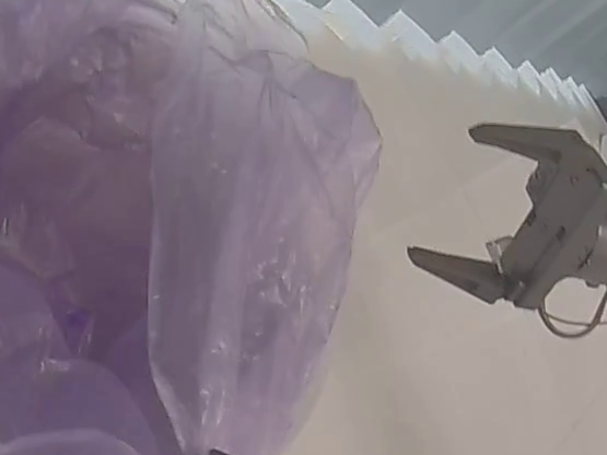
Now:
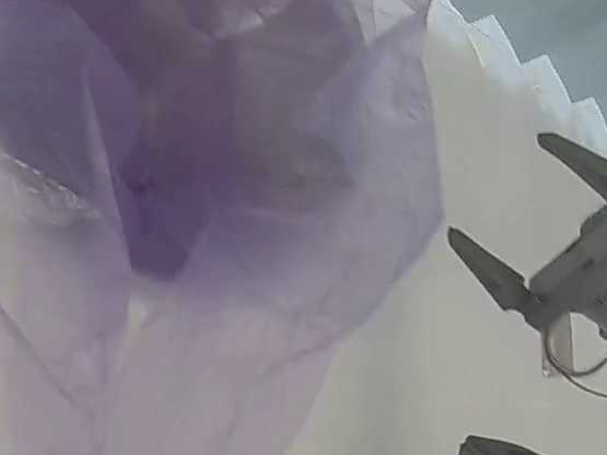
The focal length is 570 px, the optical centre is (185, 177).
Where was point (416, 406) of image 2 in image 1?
[422, 395]
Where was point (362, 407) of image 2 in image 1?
[376, 422]
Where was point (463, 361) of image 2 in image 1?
[444, 331]
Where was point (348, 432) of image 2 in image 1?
[374, 452]
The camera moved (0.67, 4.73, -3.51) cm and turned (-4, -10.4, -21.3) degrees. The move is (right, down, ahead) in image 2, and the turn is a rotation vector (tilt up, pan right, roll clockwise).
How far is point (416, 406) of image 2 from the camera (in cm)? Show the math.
Match in image 1: (422, 395)
Lens distortion: too large to triangulate
Depth ≈ 61.6 cm
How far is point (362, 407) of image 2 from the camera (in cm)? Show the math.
Match in image 1: (376, 422)
Lens distortion: too large to triangulate
Depth ≈ 57.2 cm
